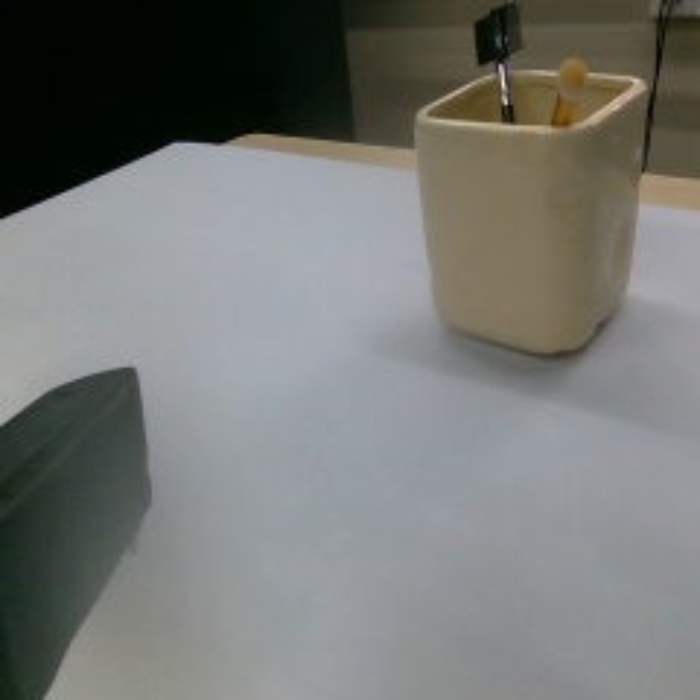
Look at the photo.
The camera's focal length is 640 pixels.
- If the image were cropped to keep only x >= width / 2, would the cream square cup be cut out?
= no
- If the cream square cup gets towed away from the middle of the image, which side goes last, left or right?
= left
